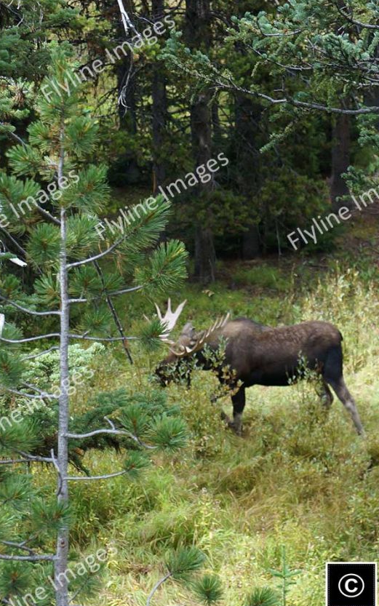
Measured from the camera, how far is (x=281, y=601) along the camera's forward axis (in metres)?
12.8

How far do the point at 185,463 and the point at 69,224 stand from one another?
11.0 m

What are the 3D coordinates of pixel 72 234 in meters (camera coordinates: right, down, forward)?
(-0.58, -0.34, 8.32)

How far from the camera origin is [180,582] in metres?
8.88

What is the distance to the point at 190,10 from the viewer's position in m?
30.8

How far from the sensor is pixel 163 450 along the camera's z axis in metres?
8.27

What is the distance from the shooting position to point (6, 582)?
27.4ft

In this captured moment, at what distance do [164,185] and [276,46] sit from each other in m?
20.8

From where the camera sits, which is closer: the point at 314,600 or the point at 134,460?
the point at 134,460

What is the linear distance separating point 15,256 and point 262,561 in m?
6.00

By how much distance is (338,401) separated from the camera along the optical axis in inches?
962

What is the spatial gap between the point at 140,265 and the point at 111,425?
3.05 ft

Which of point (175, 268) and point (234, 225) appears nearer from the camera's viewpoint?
point (175, 268)

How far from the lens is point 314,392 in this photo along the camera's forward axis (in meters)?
21.1

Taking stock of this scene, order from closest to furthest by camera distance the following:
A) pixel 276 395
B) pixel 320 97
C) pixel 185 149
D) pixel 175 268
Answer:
pixel 175 268 < pixel 320 97 < pixel 276 395 < pixel 185 149

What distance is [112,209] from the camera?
29.7 meters

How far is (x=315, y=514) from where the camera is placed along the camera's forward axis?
17.4 m

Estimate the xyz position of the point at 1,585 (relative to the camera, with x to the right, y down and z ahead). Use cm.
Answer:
(-93, 140, 838)

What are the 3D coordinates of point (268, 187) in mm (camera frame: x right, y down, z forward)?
(1472, -2168, 31575)

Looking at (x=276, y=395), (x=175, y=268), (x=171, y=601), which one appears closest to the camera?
(x=175, y=268)

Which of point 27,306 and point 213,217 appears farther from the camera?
point 213,217

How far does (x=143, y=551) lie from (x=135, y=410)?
838cm

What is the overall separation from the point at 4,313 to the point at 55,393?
2.46 ft
